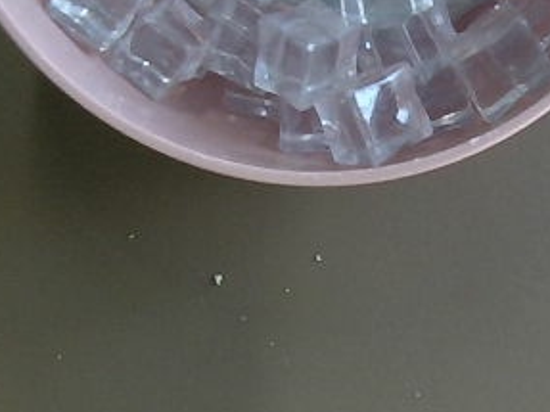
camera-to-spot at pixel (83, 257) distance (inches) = 13.4
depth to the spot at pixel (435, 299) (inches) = 12.7
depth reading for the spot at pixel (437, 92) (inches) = 10.0
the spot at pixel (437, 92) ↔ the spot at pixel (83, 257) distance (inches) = 6.1
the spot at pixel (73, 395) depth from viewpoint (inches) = 13.3
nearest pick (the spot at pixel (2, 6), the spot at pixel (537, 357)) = spot at pixel (2, 6)
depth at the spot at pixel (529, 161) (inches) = 12.6
